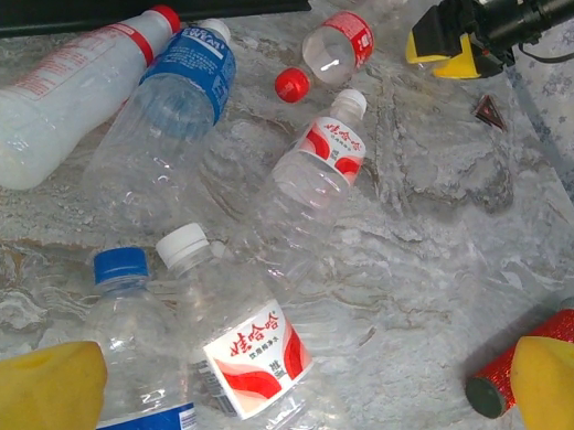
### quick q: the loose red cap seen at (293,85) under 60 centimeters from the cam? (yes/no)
Yes.

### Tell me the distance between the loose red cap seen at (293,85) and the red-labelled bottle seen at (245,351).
Around 24.2 centimeters, point to point.

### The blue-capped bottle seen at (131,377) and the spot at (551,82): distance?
Roughly 80.2 centimeters.

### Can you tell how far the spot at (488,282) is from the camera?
I'd say 48.2 centimeters.

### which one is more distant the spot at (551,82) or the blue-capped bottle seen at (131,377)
The farther one is the spot at (551,82).

